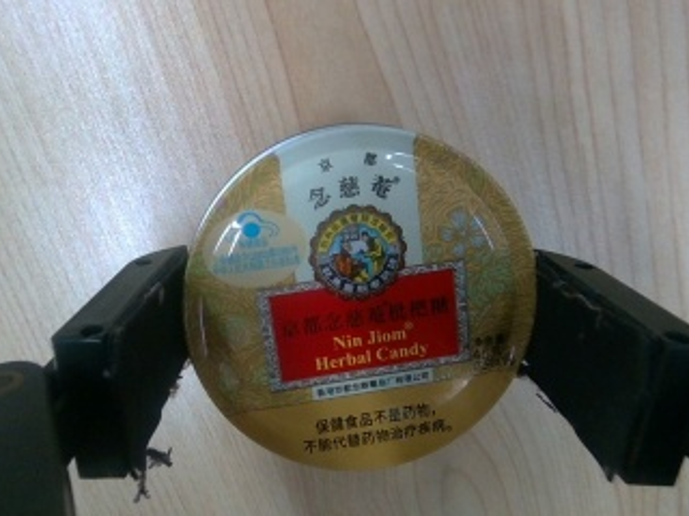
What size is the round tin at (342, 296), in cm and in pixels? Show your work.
Physical size ≈ 6.3 cm
Opposite edges: (186, 296), (535, 296)
Size in the image = 535 − 186 = 349 px
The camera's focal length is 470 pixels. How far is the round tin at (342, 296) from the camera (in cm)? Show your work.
Depth = focal length × physical size / size in the image = 470 × 6.3 / 349 = 8.5 cm
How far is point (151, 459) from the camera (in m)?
0.13
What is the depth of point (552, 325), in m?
0.08
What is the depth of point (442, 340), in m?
0.09
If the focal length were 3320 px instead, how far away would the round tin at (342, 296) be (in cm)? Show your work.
Depth = focal length × physical size / size in the image = 3320 × 6.3 / 349 = 59.9 cm
